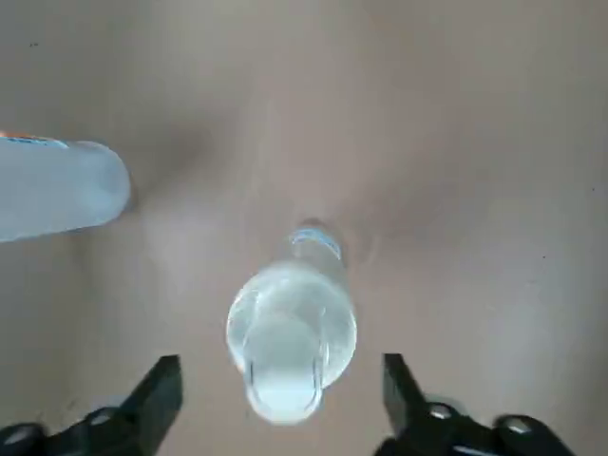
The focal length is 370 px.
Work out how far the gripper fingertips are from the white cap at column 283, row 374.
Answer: 0.007 m
